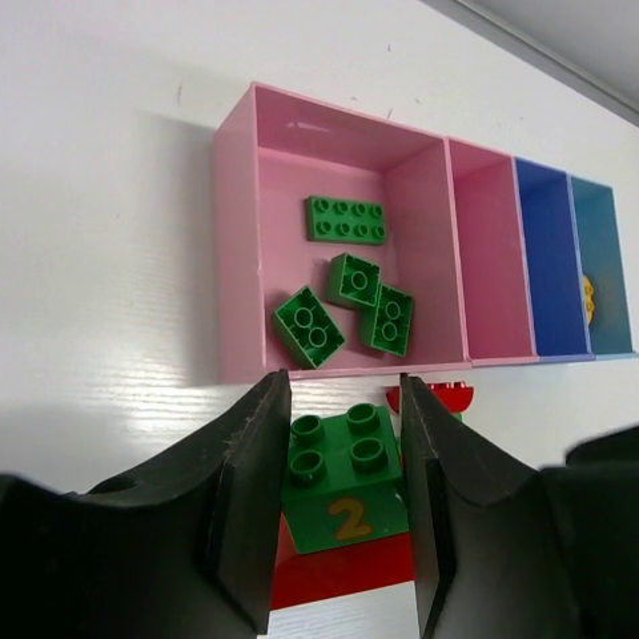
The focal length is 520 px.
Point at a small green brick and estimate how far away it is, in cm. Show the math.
Pixel: (308, 333)
Opposite edges: (286, 303), (328, 358)
Span in the image = √((328 − 286)² + (358 − 303)²) = 69 px
Actual span ≈ 4.6 cm
Depth = focal length × actual span ÷ span in the image = 520 × 4.6 ÷ 69 = 34.7 cm
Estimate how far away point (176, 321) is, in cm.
31.5
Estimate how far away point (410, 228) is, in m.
0.397
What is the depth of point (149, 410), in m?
0.298
